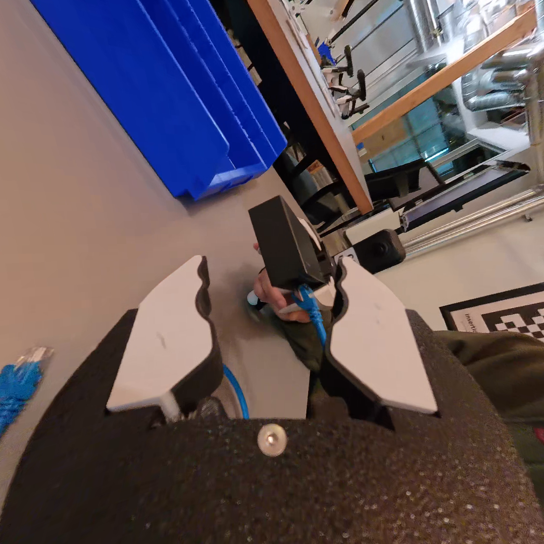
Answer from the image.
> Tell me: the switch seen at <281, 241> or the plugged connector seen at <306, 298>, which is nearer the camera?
The switch.
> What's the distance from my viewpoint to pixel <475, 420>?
2.2 in.
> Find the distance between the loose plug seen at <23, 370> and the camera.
5.3 in.
